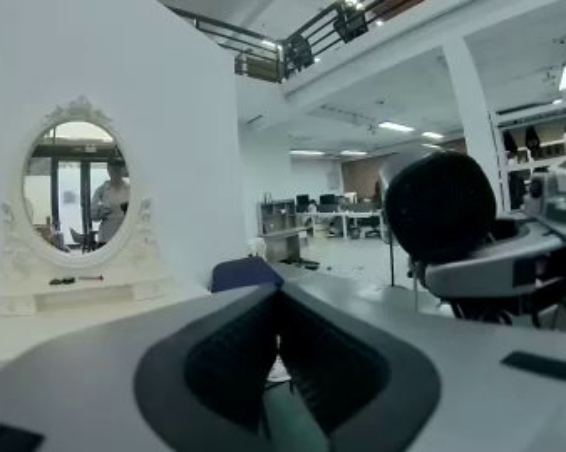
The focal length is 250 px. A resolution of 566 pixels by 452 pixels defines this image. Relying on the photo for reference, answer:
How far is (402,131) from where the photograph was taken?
17.007 feet

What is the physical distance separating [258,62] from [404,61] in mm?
2053

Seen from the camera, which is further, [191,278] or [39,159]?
[191,278]

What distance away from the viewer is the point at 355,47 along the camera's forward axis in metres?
2.41

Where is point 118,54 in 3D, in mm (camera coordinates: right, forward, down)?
(-774, 849, -749)

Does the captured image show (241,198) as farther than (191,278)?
Yes

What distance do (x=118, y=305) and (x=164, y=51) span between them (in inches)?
47.21

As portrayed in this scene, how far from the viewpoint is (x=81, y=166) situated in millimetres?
864

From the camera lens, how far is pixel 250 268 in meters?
1.37

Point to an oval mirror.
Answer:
[79, 184]

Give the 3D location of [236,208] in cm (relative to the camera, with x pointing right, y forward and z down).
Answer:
(-25.1, 137.6, -9.1)

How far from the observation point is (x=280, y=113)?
11.418 ft

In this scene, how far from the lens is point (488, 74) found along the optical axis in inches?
89.56

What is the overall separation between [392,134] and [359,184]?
140.6 cm

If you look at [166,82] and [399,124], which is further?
[399,124]

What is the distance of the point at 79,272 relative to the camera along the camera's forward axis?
876mm

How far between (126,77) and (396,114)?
4.83 meters

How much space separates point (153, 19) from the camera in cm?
92.5
